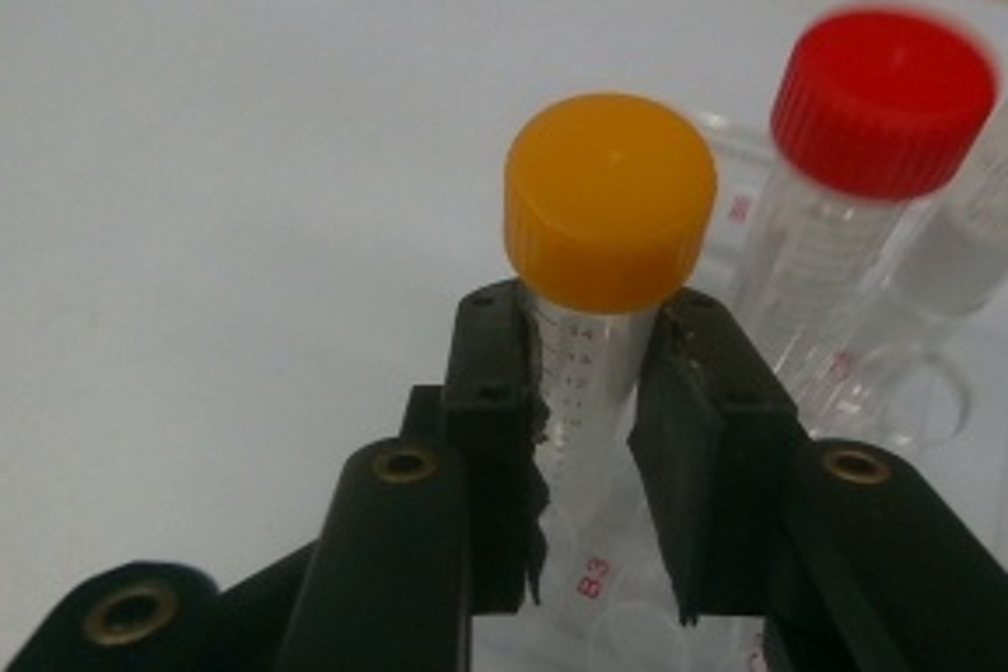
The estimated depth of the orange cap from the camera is 2.4 inches.
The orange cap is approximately 0.6 inches in width.
